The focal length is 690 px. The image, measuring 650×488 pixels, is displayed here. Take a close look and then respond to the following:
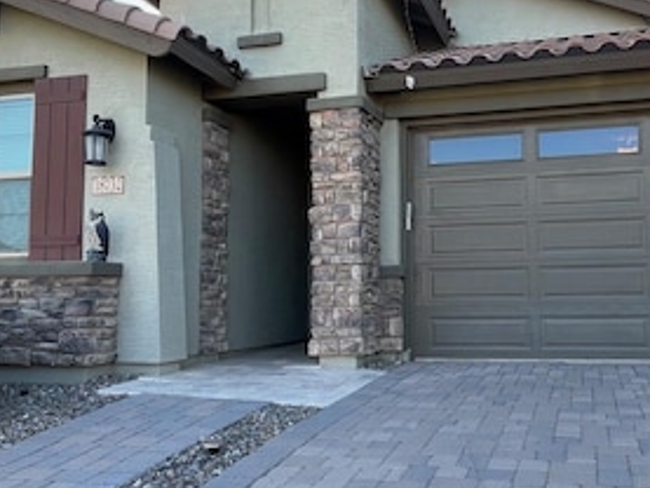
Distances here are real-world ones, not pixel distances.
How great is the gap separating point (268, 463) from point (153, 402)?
73.7 inches

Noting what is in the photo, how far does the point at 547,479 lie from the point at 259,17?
5959 mm

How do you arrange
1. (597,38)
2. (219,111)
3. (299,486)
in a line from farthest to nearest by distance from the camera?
(219,111), (597,38), (299,486)

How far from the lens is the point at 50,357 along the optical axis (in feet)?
21.6

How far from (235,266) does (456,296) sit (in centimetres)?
261

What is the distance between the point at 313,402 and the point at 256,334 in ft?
11.3

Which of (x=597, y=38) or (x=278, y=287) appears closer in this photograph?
(x=597, y=38)

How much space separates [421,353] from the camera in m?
7.41

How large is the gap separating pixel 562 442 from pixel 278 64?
509 centimetres

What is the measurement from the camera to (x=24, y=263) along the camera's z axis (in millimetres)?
6767

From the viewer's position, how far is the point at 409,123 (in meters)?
7.56

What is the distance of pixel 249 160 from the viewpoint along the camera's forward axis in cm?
862

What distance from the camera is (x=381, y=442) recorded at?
13.9 ft

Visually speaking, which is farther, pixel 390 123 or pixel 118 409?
pixel 390 123

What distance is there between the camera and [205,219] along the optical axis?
301 inches

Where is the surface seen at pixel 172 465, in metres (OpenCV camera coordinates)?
(-0.82, 1.25, 4.10)

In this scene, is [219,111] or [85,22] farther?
[219,111]

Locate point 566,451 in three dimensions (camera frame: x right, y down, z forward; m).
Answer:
(1.41, 1.21, 3.82)

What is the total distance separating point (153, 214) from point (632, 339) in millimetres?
4809

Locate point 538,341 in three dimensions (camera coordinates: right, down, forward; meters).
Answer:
(2.26, 1.02, 6.95)

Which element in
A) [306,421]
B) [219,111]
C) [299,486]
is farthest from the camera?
[219,111]

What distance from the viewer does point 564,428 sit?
4.30 meters

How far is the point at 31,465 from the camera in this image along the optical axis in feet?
14.0
